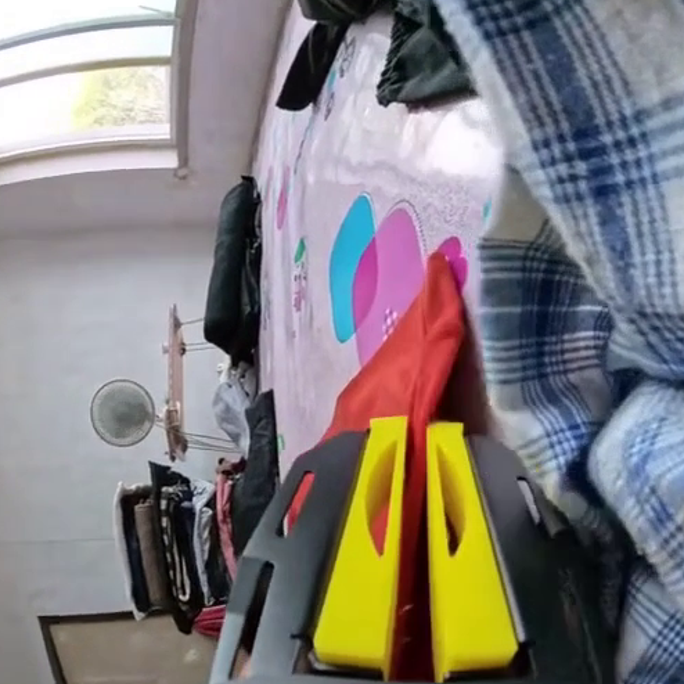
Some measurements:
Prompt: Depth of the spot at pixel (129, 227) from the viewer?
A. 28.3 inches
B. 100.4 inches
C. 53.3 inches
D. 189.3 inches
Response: B. 100.4 inches

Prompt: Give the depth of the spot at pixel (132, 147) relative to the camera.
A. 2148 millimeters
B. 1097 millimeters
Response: A. 2148 millimeters

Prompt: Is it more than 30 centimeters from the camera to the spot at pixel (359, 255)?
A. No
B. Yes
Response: B. Yes

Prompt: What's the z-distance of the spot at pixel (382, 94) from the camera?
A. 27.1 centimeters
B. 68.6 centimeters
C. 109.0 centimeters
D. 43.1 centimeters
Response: A. 27.1 centimeters

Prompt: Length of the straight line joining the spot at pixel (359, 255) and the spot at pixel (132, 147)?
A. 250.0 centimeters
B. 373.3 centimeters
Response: A. 250.0 centimeters

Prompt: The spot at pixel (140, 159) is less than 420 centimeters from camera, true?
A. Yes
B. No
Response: A. Yes

